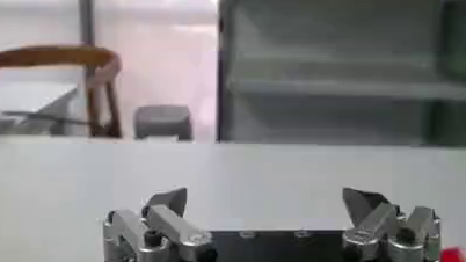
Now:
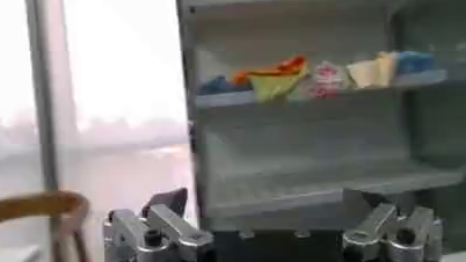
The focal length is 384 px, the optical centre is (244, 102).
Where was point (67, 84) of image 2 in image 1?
out of view
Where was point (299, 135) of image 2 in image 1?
[328, 28]
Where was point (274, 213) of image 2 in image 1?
[289, 98]
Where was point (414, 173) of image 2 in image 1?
[433, 83]
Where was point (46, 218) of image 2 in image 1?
[83, 67]
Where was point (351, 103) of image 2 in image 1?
[387, 2]
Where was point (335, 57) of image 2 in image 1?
out of view
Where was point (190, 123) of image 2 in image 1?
[221, 0]
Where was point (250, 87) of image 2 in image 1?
out of view
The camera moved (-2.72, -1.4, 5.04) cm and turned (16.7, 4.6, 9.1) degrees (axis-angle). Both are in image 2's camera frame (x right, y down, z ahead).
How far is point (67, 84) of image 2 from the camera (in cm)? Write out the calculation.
Match in image 1: out of view, so can't triangulate
Estimated depth ≈ 179.1 cm
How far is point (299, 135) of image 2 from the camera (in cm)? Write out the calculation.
Match in image 1: (328, 28)
Lens distortion: small
With the camera's turn undone = (328, 28) rotated by (-16.7, -4.6, -9.1) degrees = (291, 131)
Parallax in x = 291 − 299 = -8 px, too small to triangulate
Estimated depth ≈ 164.8 cm
